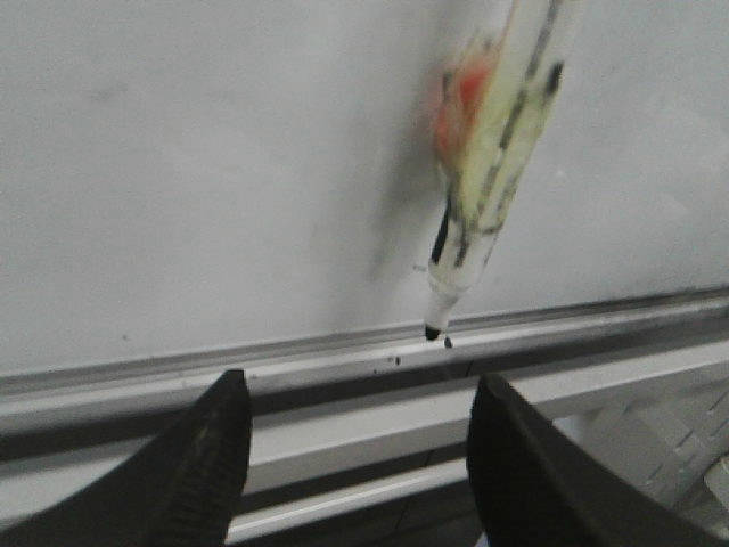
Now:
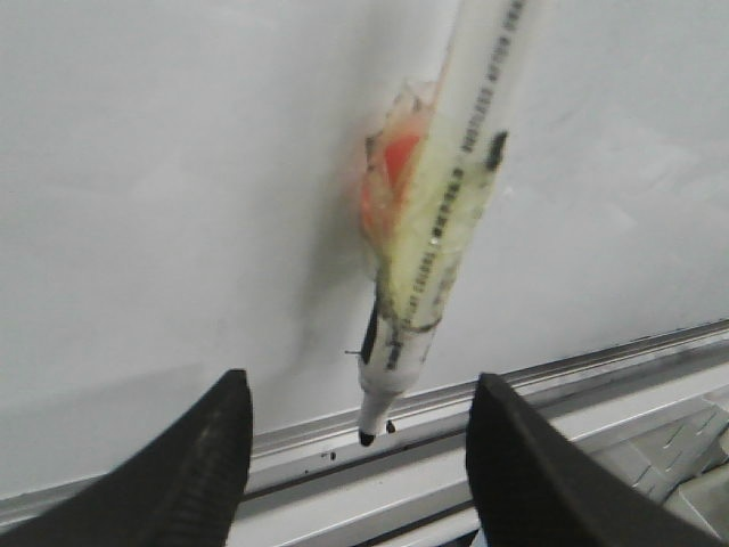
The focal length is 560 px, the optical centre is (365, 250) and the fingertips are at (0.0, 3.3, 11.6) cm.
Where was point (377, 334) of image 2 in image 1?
[447, 237]
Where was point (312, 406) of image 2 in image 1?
[383, 313]
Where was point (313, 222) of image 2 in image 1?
[395, 147]
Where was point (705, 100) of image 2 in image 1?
out of view
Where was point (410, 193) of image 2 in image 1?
[481, 114]
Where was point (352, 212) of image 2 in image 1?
[428, 138]
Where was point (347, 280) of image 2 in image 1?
[419, 202]
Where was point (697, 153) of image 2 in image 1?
out of view
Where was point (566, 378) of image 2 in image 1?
[612, 319]
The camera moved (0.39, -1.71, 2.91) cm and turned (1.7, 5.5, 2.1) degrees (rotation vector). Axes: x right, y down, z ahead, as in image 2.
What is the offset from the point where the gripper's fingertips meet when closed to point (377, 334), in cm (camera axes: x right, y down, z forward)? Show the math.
Same point in image 1: (447, 237)
Lens distortion: small
Corrected for the turn = (447, 237) rotated by (-1.7, -5.5, -2.1) degrees = (392, 252)
Disparity in y = 252 - 334 = -82 px
Pixels from centre = 252 - 250 = 2 px
Depth = (focal length × move down - pixels from centre × move ahead) / disparity = (560 × (-1.71) - 2 × 2.91) / (-82) = (-957.6 - 5.82) / (-82) = -963.42 / (-82) = 11.7 cm
Right of the camera = (x - centre x) × depth / focal length = (377 - 365) × 11.7 / 560 = 0.3 cm
Down from the camera = (y - centre y) × depth / focal length = (334 - 250) × 11.7 / 560 = 1.8 cm
From the fingertips = (right, down, depth) - fingertips = (0.3, 1.8, 11.7) - (0.0, 3.3, 11.6) = (0.3, -1.5, 0.1) cm
If I closed now, would that point be between the fingertips? maybe
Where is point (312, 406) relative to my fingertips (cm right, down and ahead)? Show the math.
Same point in image 1: (383, 313)
Lens distortion: small
Corrected for the turn = (383, 313) rotated by (-1.7, -5.5, -2.1) degrees = (332, 330)
Disparity in y = 330 - 406 = -76 px
Pixels from centre = 330 - 250 = 80 px
Depth = (focal length × move down - pixels from centre × move ahead) / disparity = (560 × (-1.71) - 80 × 2.91) / (-76) = (-957.6 - 232.8) / (-76) = -1190.4 / (-76) = 15.7 cm
Right of the camera = (x - centre x) × depth / focal length = (312 - 365) × 15.7 / 560 = -1.5 cm
Down from the camera = (y - centre y) × depth / focal length = (406 - 250) × 15.7 / 560 = 4.4 cm
From the fingertips = (right, down, depth) - fingertips = (-1.5, 4.4, 15.7) - (0.0, 3.3, 11.6) = (-1.5, 1.1, 4.1) cm
If I closed now, would that point be between the fingertips? no
